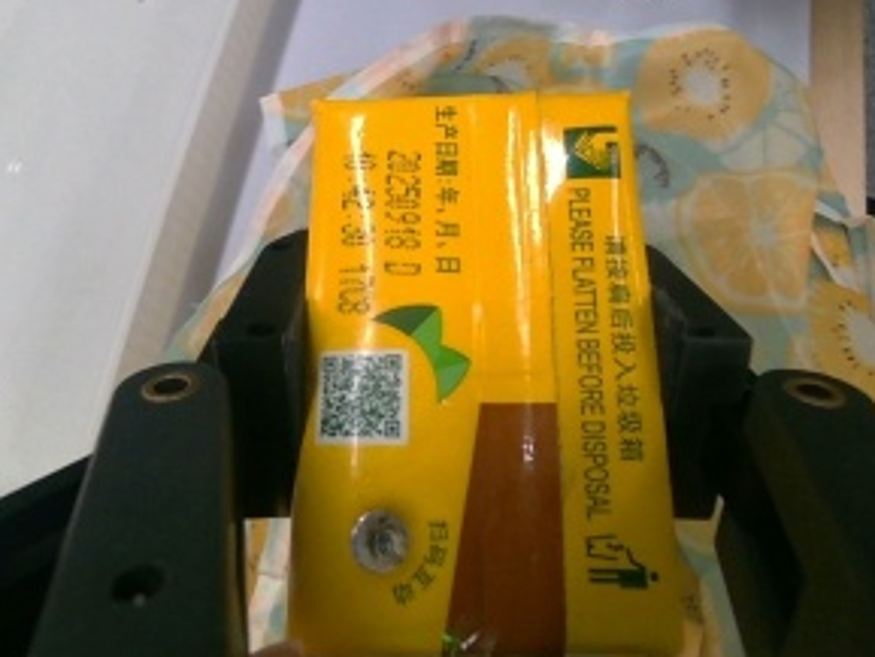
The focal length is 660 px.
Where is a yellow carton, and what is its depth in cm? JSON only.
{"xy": [485, 534], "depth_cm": 8.1}
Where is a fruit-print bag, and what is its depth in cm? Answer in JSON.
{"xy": [752, 222], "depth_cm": 19.2}
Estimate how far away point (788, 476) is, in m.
0.065
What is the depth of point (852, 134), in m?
0.293
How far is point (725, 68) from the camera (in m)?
0.225
